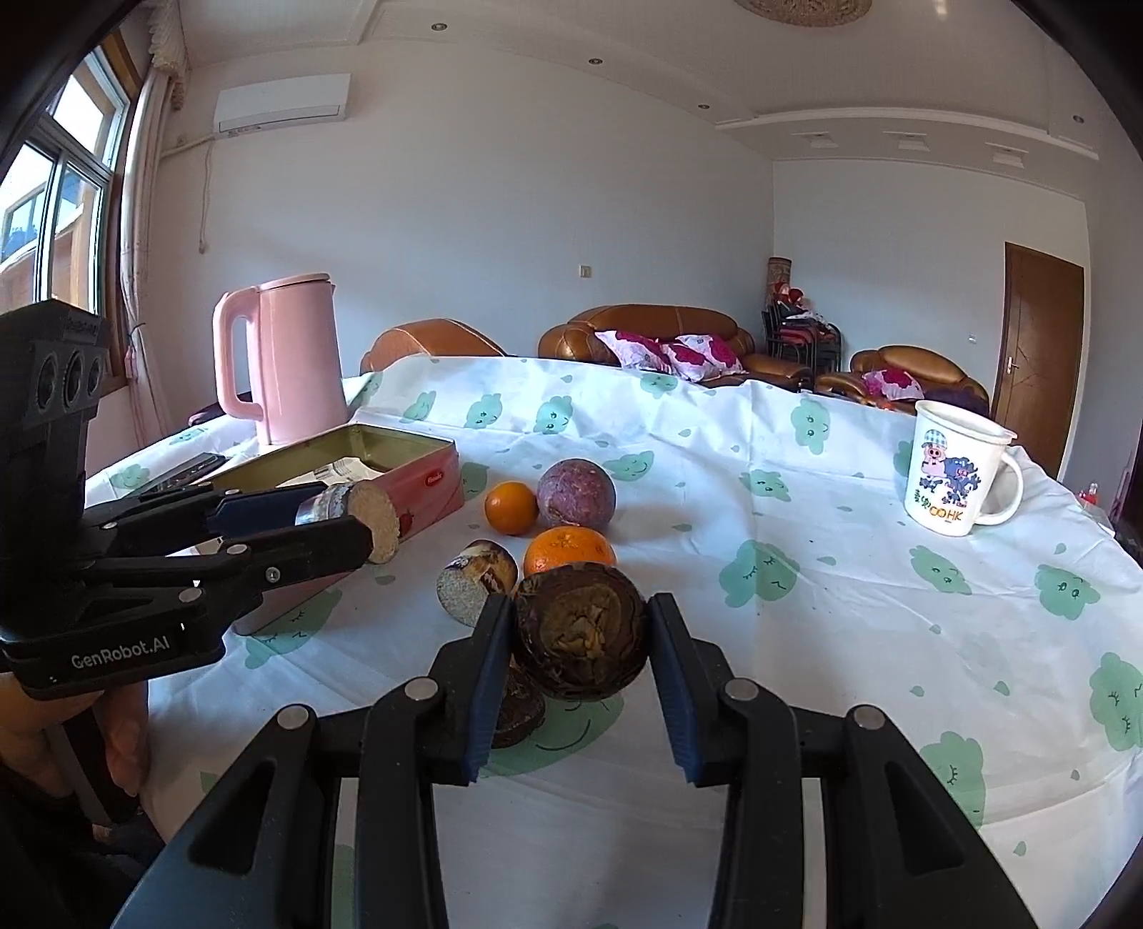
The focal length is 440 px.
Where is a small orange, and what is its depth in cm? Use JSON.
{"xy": [509, 504], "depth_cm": 27.6}
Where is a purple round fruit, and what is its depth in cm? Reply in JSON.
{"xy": [573, 492], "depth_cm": 26.2}
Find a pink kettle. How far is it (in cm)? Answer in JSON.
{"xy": [291, 334], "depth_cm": 43.7}
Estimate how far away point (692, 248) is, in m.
3.34
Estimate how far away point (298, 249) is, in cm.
175.7
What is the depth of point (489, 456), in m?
0.41
